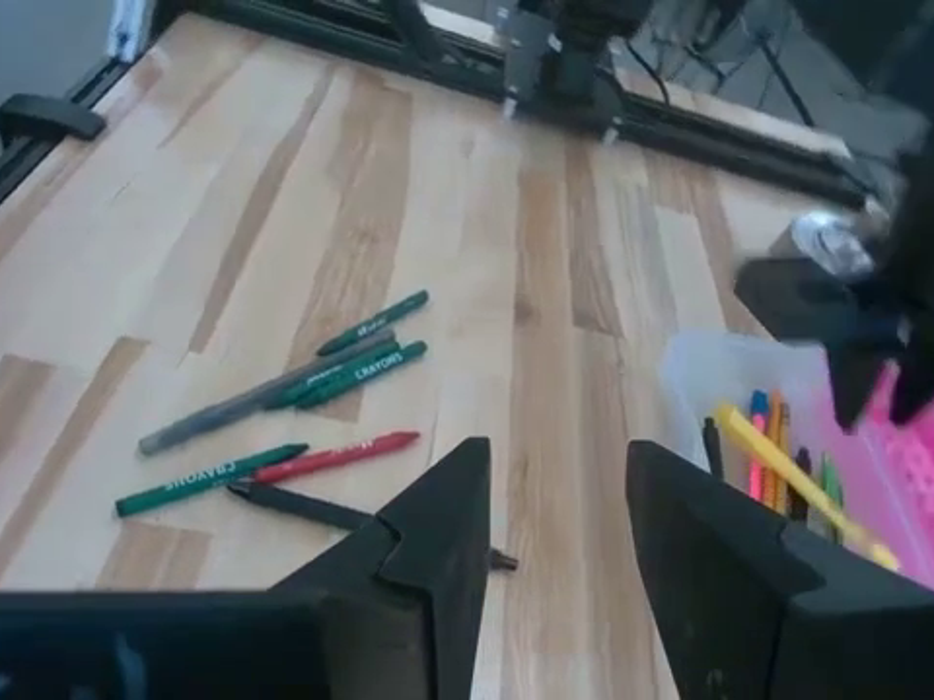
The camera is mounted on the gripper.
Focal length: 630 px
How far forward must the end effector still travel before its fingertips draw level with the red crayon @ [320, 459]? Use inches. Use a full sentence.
The red crayon @ [320, 459] lies ahead of the gripper tips, along the gripper axis, by 7.3 in.
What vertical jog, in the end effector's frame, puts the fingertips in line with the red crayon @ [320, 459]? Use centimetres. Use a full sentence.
The up/down offset of the red crayon @ [320, 459] from the tool axis, in gripper coordinates, is 10.7 cm down.
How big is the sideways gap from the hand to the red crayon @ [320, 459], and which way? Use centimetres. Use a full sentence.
I need to move sideways to line up with the red crayon @ [320, 459], and the move is 10.4 cm left.
